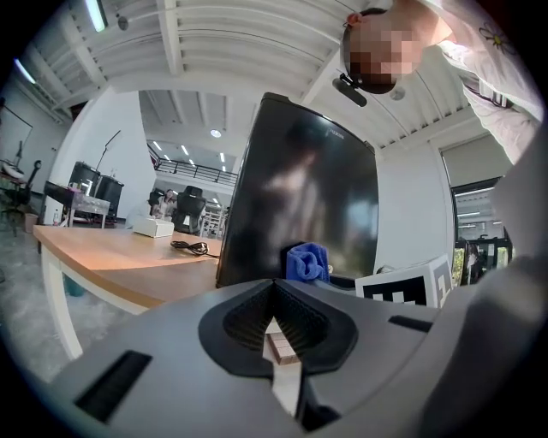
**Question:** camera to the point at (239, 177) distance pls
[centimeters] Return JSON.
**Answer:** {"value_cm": 23.1}

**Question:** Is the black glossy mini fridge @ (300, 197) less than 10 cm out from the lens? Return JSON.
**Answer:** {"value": false}

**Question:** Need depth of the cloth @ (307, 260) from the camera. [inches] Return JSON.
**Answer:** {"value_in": 8.3}

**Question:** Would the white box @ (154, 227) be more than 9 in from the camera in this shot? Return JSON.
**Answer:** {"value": true}

